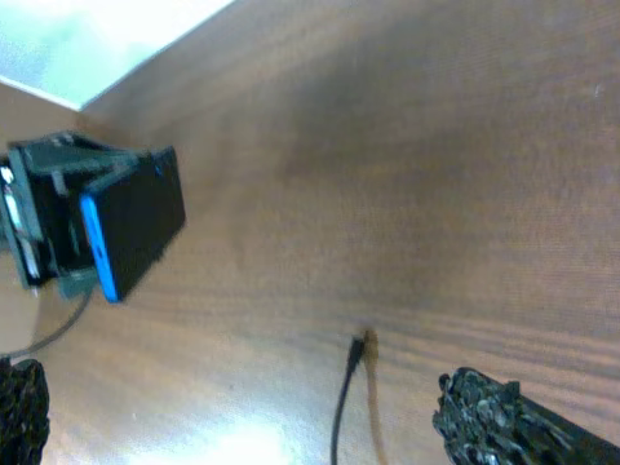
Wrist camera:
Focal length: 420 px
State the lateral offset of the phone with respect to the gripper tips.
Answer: Looks like 3.2 inches to the left.
